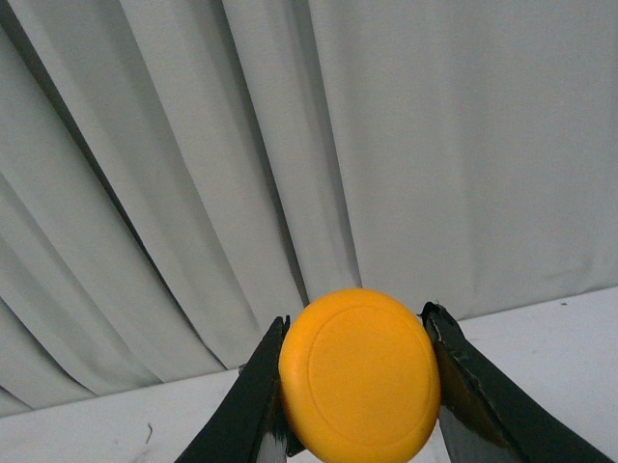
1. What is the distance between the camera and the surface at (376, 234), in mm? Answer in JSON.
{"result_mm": 436}
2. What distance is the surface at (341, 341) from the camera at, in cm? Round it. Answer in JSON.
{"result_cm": 8}
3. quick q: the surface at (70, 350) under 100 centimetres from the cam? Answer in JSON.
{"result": true}
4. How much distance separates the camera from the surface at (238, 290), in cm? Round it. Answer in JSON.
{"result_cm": 49}
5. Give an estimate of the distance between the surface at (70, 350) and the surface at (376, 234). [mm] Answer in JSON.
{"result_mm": 470}
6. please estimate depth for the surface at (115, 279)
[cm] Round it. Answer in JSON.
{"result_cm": 48}
